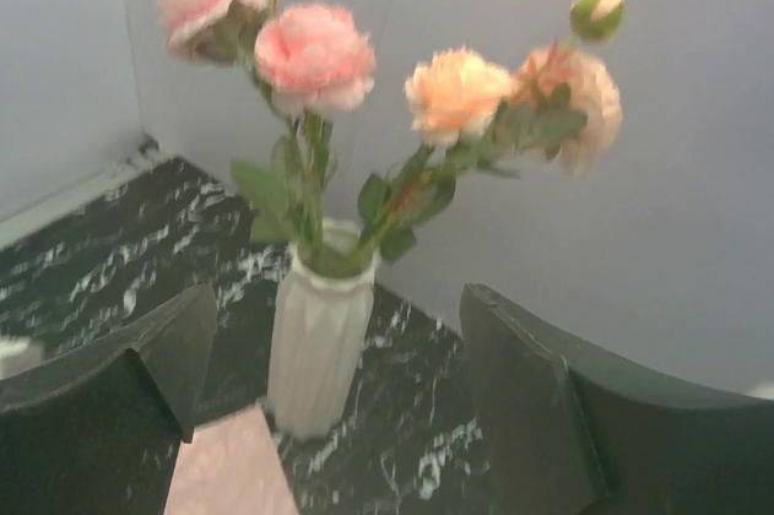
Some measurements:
Panning a tight window horizontally from the bouquet toward the vase: is that a pan to the right or left?
Answer: left
Would a gripper moving from the bouquet to the vase need to go rightward in the frame?
Answer: no
